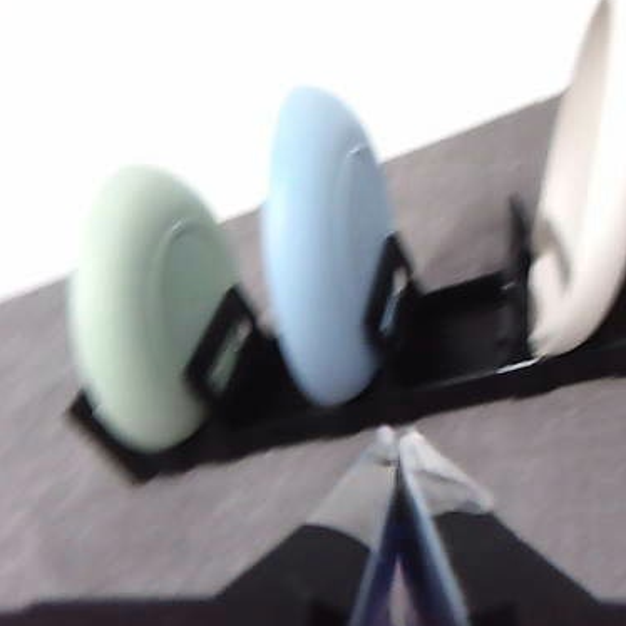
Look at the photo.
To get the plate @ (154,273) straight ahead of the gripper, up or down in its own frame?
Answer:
down
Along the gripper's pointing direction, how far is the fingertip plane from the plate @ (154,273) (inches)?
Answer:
12.6
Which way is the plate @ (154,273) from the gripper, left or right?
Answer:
left
